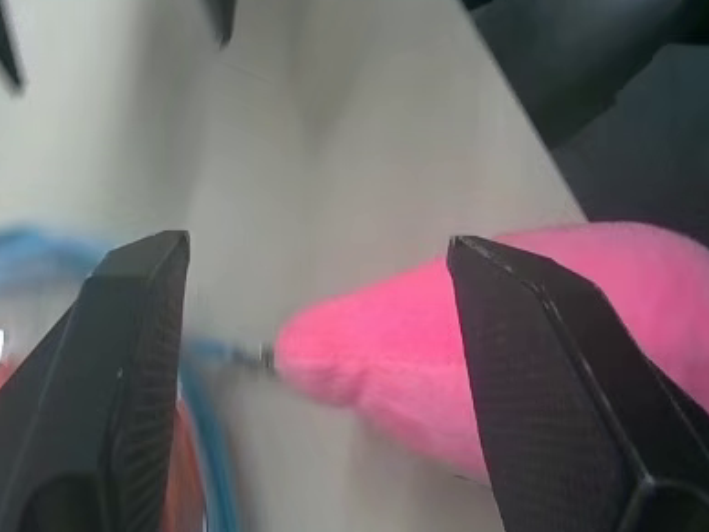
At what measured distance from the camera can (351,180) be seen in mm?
224

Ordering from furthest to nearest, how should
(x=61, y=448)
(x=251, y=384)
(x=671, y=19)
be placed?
(x=671, y=19)
(x=251, y=384)
(x=61, y=448)

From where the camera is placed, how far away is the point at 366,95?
0.765 ft

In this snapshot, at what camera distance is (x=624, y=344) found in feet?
0.24

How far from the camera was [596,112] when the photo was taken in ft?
1.60

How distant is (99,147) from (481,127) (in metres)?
0.13

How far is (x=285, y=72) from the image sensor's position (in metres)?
0.24

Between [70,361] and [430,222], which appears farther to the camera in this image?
[430,222]

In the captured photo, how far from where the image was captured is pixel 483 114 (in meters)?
0.23

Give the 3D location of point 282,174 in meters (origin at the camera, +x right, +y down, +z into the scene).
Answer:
(-0.023, -0.029, 0.228)

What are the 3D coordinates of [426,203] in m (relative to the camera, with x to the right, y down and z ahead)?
(0.021, -0.019, 0.219)

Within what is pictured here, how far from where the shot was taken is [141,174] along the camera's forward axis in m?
0.23

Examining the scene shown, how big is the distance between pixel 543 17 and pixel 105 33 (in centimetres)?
30.9

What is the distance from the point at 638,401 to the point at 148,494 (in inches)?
1.87

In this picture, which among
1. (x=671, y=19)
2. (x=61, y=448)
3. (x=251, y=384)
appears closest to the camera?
(x=61, y=448)

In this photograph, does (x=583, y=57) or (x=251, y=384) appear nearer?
(x=251, y=384)

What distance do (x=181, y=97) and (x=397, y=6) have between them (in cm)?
8.0

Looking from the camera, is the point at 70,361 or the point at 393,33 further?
the point at 393,33

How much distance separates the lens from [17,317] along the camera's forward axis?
0.714 ft

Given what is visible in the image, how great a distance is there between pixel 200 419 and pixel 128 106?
0.370 feet

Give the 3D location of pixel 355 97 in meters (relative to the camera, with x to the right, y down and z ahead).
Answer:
(0.000, -0.055, 0.233)

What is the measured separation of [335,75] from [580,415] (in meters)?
0.19

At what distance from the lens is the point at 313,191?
0.23 m
